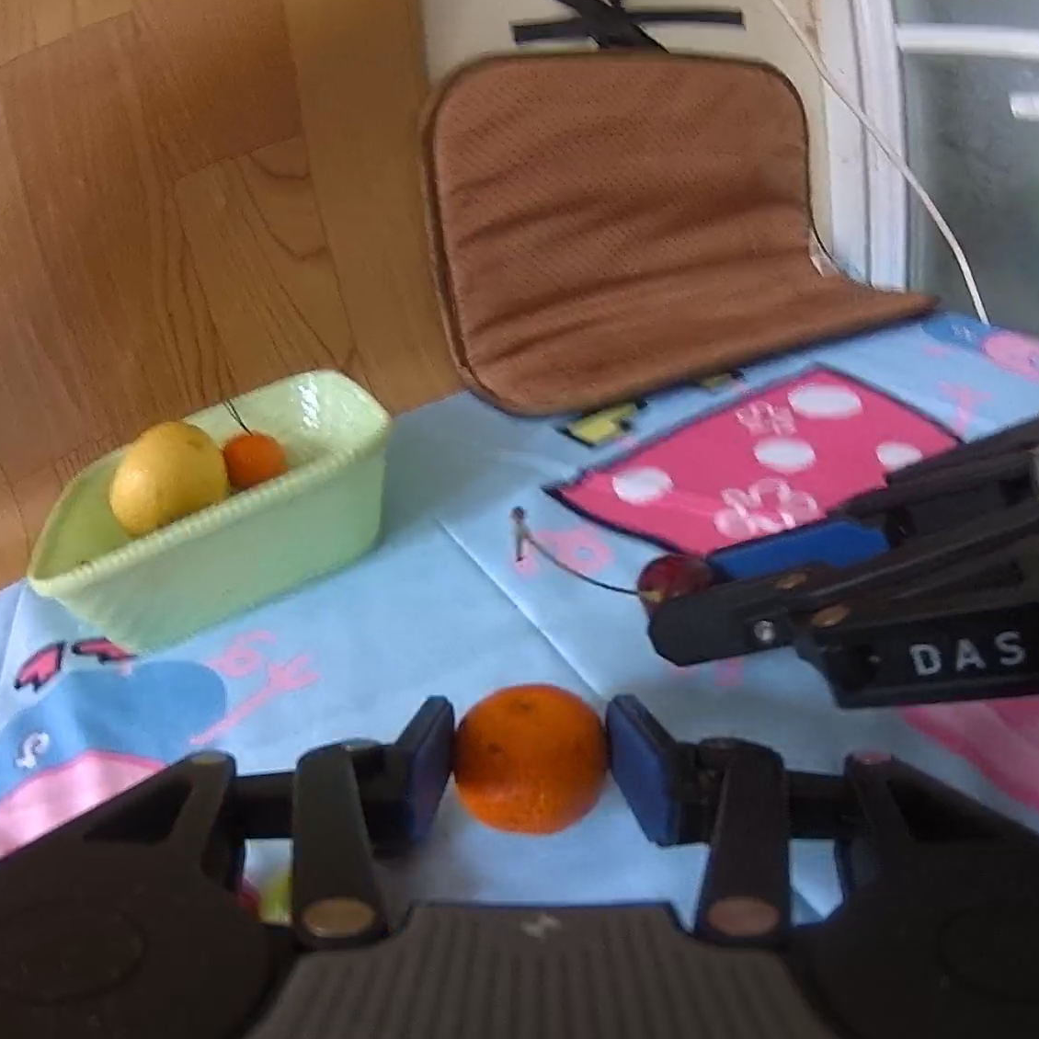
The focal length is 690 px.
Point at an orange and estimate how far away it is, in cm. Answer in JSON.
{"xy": [530, 756], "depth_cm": 13.5}
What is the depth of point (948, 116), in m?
0.452
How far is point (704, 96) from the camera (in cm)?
46.1
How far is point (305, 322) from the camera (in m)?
0.431
